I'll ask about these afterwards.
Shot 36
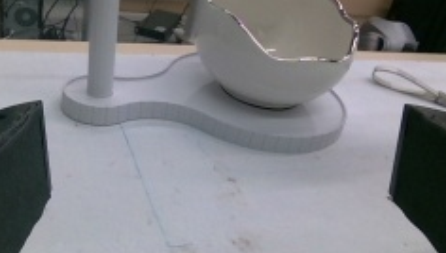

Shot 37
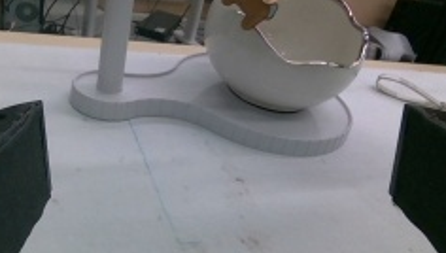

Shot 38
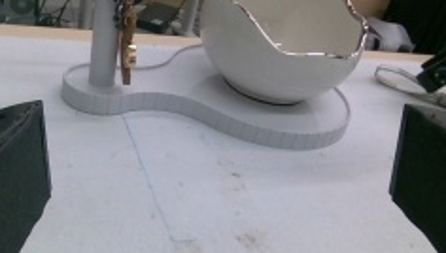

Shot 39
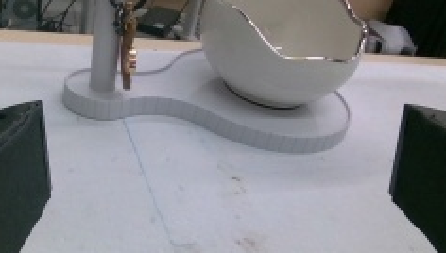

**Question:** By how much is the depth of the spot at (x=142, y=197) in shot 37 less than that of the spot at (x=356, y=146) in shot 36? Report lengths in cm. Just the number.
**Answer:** 11.6

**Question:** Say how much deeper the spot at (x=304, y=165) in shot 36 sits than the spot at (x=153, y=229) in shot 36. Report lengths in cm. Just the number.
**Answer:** 9.0

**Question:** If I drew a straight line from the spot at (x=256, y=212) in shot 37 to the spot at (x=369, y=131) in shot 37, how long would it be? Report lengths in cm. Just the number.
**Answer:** 19.3

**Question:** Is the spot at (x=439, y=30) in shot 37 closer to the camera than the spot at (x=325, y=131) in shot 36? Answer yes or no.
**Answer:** No.

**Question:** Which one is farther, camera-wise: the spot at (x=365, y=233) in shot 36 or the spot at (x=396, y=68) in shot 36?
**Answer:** spot at (x=396, y=68) in shot 36

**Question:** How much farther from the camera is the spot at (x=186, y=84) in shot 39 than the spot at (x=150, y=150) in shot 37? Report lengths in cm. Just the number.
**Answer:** 6.1

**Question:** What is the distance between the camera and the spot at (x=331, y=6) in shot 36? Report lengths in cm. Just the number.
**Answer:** 37.7

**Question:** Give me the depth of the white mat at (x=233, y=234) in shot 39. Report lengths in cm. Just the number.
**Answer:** 23.4

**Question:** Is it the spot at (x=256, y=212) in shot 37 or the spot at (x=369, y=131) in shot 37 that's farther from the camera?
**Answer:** spot at (x=369, y=131) in shot 37

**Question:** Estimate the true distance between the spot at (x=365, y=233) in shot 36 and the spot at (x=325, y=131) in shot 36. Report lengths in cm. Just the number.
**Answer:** 10.0

